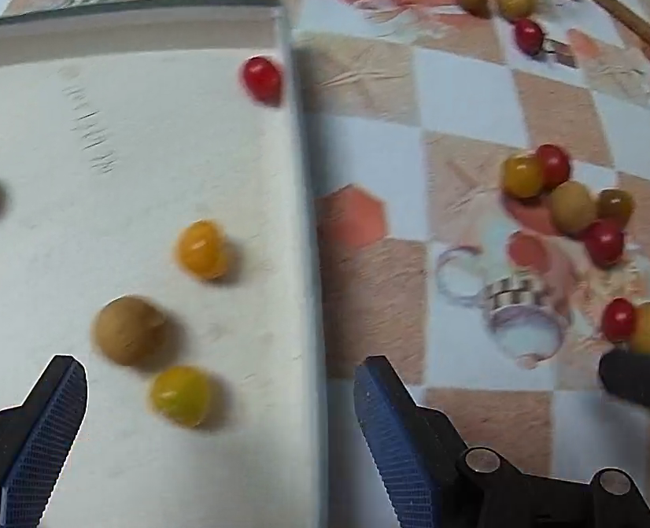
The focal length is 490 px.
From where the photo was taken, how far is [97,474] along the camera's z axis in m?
0.154

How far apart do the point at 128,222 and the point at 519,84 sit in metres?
0.237

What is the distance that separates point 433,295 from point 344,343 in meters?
0.046

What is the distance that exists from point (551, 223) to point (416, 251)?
81 millimetres

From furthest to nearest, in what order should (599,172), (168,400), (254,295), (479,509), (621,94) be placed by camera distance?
(621,94) → (599,172) → (254,295) → (168,400) → (479,509)

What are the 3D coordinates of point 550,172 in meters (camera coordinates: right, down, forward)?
(0.117, -0.043, 0.226)

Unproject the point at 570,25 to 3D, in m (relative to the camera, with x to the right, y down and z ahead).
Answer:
(0.199, -0.174, 0.308)

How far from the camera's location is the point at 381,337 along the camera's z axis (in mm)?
197

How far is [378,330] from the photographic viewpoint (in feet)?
0.650

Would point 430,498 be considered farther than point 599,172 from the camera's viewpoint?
No

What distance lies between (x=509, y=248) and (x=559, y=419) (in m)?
0.084

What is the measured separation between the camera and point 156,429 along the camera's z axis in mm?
165

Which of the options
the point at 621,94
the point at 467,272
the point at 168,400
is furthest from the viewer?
the point at 621,94

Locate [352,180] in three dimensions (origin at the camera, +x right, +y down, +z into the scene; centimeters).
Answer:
(1.3, -3.8, 22.3)

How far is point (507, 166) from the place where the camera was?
0.225 meters

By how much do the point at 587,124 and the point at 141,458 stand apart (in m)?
0.301

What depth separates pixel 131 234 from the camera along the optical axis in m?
0.191

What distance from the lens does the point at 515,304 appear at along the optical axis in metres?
0.212

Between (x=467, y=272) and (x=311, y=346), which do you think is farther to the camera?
(x=467, y=272)

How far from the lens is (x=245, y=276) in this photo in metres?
0.194

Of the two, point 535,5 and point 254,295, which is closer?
point 254,295

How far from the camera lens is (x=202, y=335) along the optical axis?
182 millimetres
